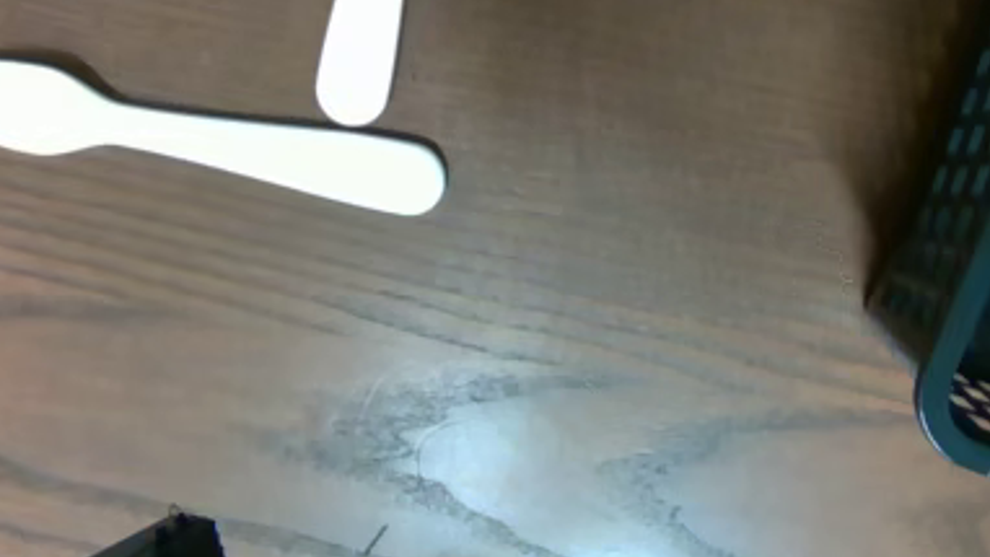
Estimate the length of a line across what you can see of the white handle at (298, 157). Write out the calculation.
True size ≈ 10.7 cm
Opposite edges: (103, 118), (443, 186)
Size in pixels = √((443 - 103)² + (186 - 118)²) = 347 px
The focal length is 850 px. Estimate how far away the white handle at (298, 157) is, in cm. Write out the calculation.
Depth = focal length · true size / size in pixels = 850 · 10.7 / 347 = 26.2 cm
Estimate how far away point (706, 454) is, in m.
0.284
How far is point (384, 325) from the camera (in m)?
0.273
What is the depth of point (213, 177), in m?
0.265
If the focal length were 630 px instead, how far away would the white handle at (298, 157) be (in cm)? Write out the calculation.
Depth = focal length · true size / size in pixels = 630 · 10.7 / 347 = 19.4 cm
